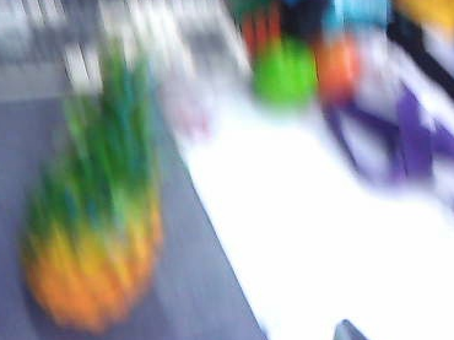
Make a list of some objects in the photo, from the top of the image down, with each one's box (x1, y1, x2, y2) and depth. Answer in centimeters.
orange toy: [314, 34, 361, 102]; 71.3 cm
teal object: [254, 39, 317, 107]; 68.1 cm
toy pineapple: [22, 49, 162, 333]; 37.0 cm
orange toy: [22, 189, 162, 334]; 38.7 cm

